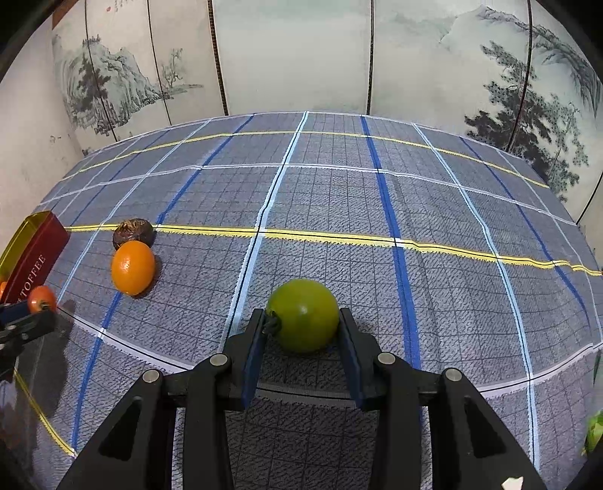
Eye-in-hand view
What's the range from the camera to point column 314, row 302?
A) 18 cm B) 6 cm C) 10 cm
Answer:
C
how far away is point column 309, row 67 from the camera in this shot
A) 37 cm B) 26 cm C) 79 cm D) 54 cm
Answer:
D
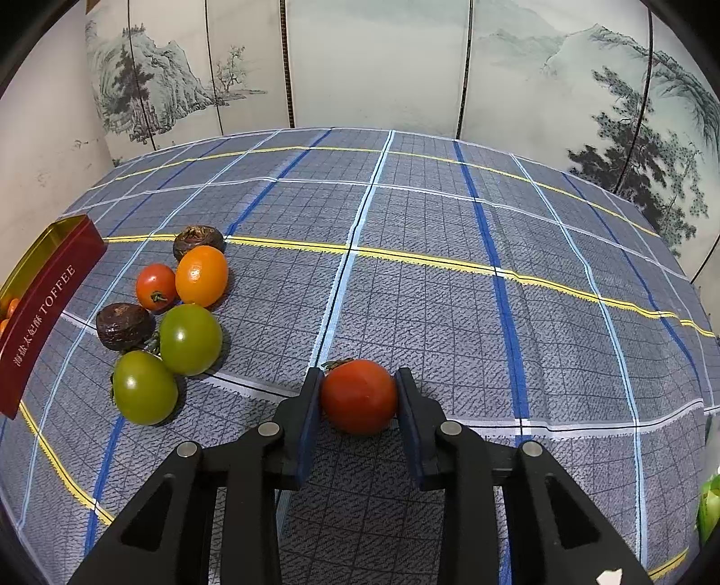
What's the range from the camera to point column 388, row 236?
A) 36 cm B) 64 cm C) 11 cm D) 20 cm
Answer:
D
how far away is point column 238, row 194 from the camera in this shot
A) 62 cm B) 40 cm C) 25 cm D) 16 cm
Answer:
C
